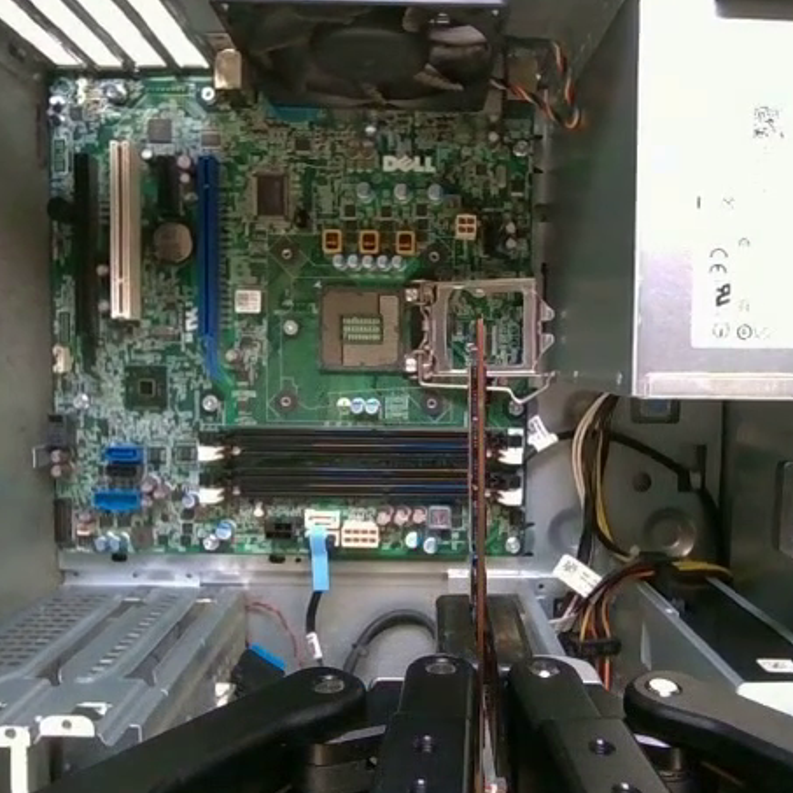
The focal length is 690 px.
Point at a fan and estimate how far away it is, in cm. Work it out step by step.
Location: (340, 46)
Endpoints: (237, 43), (499, 43)
Apparent size = 499 - 237 = 262 px
Physical size ~ 9.1 cm
Depth = focal length * physical size / apparent size = 690 * 9.1 / 262 = 24.0 cm
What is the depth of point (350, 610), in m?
0.38
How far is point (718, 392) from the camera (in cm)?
21.6
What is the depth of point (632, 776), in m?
0.08
